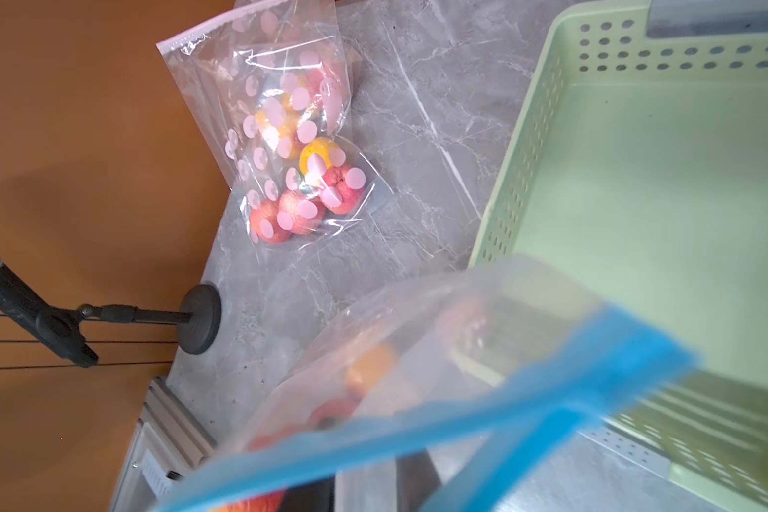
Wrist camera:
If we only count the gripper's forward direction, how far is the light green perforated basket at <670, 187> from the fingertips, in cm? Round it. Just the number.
21

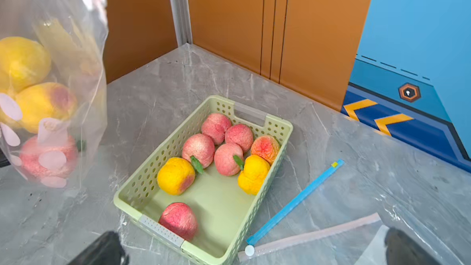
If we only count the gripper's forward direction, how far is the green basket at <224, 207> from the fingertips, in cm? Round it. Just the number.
30

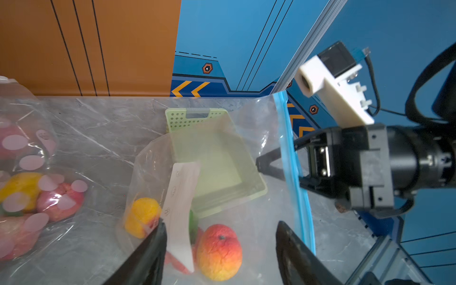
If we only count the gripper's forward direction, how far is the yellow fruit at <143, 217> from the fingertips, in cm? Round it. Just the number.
14

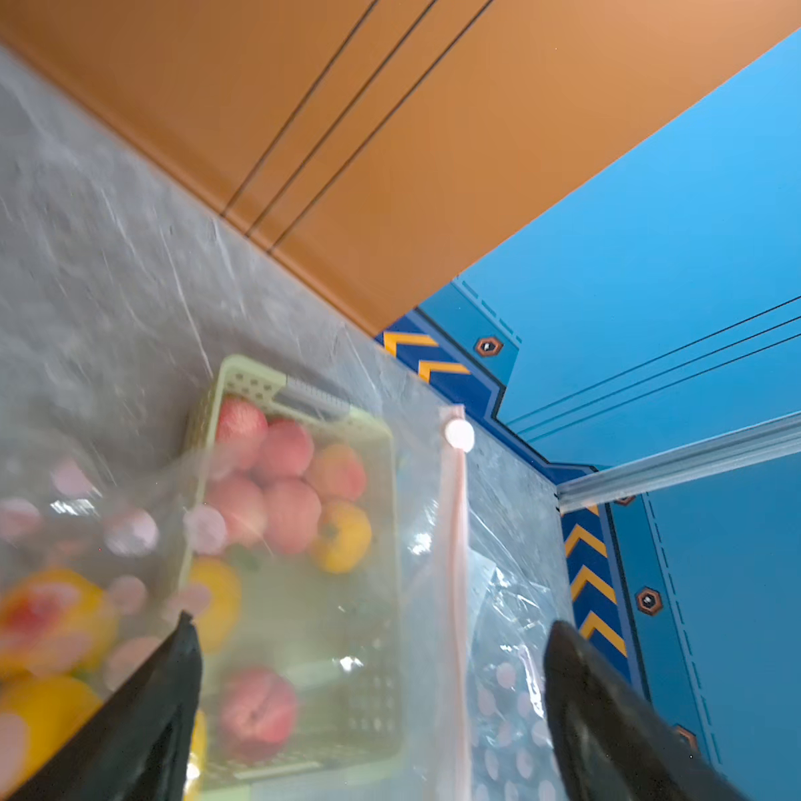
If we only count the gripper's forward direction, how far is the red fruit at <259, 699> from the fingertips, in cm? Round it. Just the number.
14

